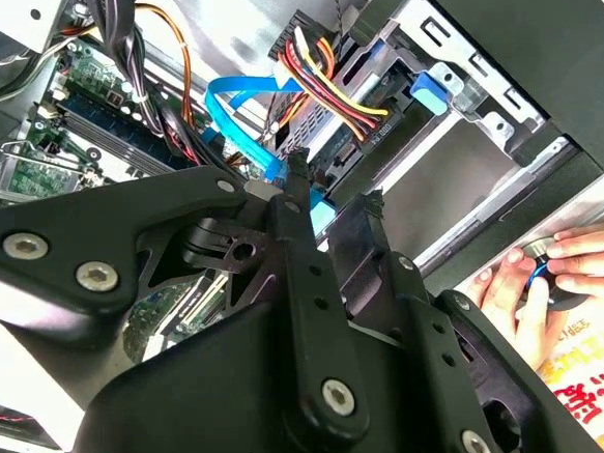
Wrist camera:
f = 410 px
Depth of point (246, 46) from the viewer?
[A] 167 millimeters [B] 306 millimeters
B
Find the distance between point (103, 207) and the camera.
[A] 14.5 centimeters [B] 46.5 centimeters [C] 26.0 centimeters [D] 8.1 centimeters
D
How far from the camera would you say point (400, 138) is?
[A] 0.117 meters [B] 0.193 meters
B
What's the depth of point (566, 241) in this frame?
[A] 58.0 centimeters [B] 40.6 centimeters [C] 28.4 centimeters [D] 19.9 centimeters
B
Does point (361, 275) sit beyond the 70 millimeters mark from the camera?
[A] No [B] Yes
B
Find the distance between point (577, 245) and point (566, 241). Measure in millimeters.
12 millimeters
